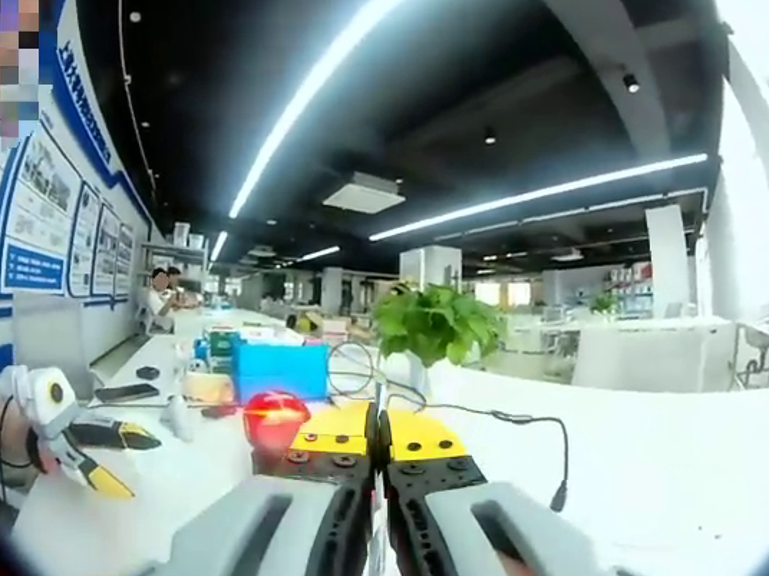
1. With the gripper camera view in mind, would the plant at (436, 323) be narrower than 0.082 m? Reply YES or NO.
NO.
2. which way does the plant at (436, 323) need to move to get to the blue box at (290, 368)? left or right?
Left.
